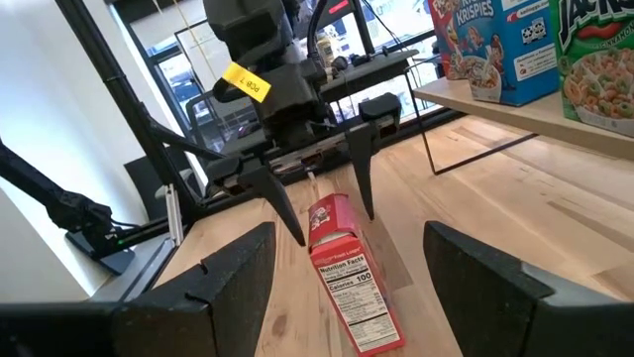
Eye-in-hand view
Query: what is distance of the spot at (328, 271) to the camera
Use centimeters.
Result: 24
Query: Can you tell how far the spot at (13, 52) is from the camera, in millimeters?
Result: 2759
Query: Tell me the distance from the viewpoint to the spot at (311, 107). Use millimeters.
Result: 279
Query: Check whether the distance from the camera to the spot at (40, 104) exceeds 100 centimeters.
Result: Yes.
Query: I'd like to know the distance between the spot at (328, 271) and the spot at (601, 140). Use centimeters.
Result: 19
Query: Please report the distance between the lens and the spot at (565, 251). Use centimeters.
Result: 30
